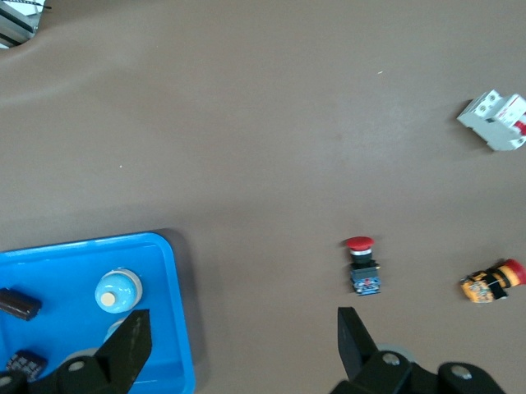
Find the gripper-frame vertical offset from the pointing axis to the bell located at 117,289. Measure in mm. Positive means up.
-103
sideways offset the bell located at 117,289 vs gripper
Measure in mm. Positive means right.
-197
